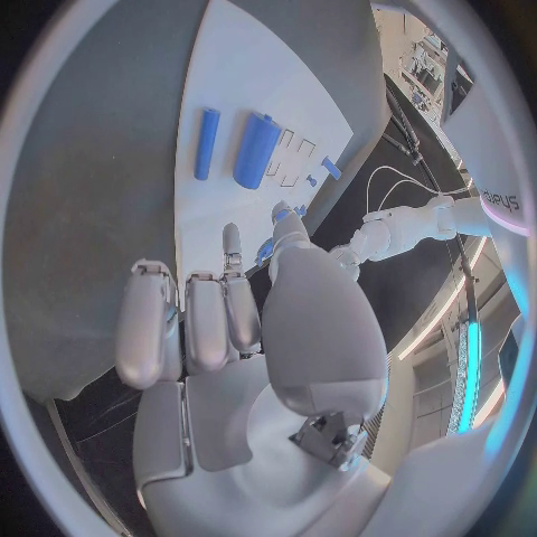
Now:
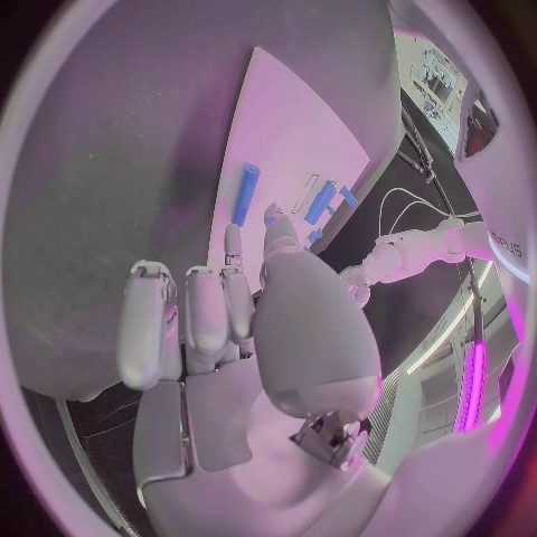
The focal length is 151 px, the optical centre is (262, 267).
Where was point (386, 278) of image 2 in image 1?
[375, 255]
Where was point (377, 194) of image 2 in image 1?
[364, 172]
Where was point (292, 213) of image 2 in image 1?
[267, 175]
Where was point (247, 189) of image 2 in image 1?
[207, 133]
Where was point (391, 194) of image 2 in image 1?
[378, 171]
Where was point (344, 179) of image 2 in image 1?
[324, 147]
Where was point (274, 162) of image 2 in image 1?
[240, 111]
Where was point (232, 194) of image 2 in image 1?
[194, 144]
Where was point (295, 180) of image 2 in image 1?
hidden
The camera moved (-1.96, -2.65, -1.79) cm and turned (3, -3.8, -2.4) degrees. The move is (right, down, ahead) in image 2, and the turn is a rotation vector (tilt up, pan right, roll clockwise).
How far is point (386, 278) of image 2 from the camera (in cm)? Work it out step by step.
Same point in image 1: (375, 255)
Lens distortion: too large to triangulate
Estimated depth: about 33.2 cm
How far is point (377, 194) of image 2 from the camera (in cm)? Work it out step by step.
Same point in image 1: (364, 172)
Lens distortion: too large to triangulate
Estimated depth: about 59.0 cm
